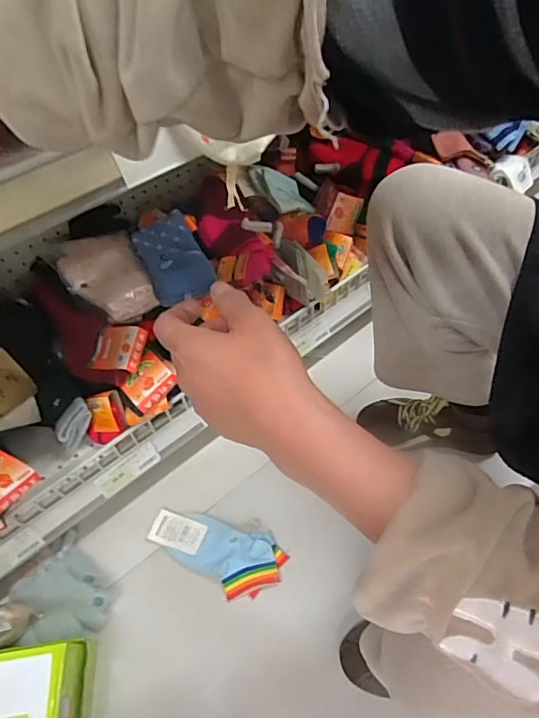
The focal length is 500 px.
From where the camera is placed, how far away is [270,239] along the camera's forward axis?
79.6 cm

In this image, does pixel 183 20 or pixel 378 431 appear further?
pixel 378 431

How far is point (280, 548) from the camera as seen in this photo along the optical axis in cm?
73.3

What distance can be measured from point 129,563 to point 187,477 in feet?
0.480

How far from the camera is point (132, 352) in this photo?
68.9 centimetres

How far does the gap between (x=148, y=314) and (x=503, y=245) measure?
0.493 meters

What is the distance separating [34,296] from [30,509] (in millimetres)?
325

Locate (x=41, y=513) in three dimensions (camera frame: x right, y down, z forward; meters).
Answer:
(-0.299, 0.206, 0.685)

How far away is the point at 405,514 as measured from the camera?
0.223 meters

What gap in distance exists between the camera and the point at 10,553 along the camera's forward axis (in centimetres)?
67.0

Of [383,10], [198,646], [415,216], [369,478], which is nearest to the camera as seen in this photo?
[383,10]

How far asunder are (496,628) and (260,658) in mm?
534

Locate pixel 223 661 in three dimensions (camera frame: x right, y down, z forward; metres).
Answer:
(-0.060, 0.404, 0.657)

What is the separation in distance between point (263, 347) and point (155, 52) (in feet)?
0.466

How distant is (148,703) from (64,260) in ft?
2.072

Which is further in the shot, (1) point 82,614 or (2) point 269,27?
(1) point 82,614

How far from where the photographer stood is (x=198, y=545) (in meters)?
0.745

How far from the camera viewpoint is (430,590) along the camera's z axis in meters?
0.219

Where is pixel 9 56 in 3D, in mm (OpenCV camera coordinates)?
(-104, -122, 217)

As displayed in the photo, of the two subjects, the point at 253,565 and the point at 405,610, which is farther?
the point at 253,565

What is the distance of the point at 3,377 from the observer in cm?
70.6

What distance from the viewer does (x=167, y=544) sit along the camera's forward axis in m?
0.750

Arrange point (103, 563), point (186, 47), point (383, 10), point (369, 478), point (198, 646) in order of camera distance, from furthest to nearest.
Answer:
point (103, 563) → point (198, 646) → point (369, 478) → point (186, 47) → point (383, 10)
